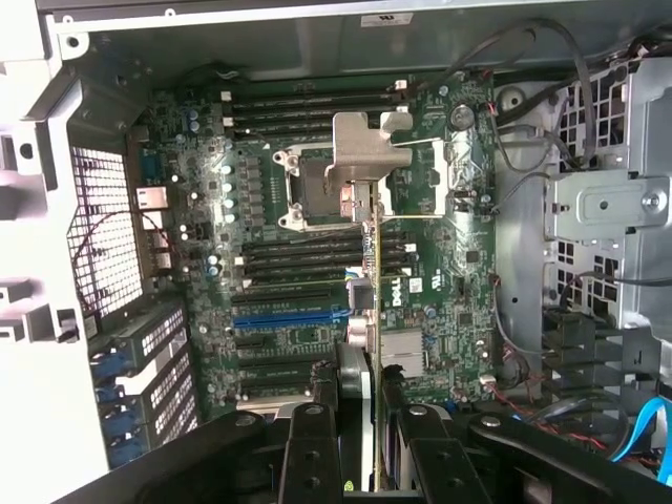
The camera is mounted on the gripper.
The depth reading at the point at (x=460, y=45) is 28.8 centimeters.
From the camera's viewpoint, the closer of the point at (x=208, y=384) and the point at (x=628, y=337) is the point at (x=628, y=337).
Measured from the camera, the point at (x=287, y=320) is 37.9 centimeters away.
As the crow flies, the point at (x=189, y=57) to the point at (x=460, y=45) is 18.8 centimeters.
